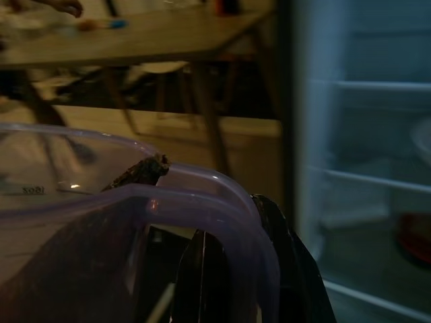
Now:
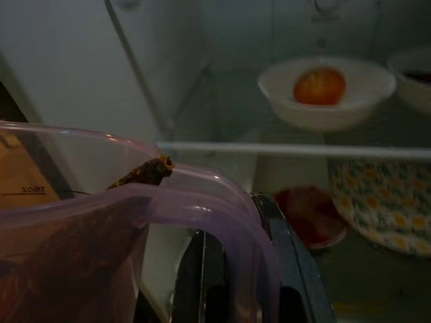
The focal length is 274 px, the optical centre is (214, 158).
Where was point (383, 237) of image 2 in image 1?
out of view
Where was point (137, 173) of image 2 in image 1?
on the gripper
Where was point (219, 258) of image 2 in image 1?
on the gripper
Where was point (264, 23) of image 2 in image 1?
[407, 76]
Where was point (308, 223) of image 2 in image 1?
[425, 242]
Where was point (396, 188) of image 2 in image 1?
out of view
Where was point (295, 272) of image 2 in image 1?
on the gripper
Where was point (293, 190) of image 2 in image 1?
[414, 214]
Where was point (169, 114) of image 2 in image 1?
[329, 148]
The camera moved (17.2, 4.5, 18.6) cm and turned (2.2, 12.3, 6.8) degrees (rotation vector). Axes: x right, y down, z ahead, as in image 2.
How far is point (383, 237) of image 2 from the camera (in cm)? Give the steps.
In image 1: out of view, so can't triangulate
Estimated depth ≈ 36.2 cm
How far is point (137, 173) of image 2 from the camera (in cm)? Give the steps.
In image 1: it moves with the camera, so can't triangulate
Estimated depth ≈ 8.2 cm
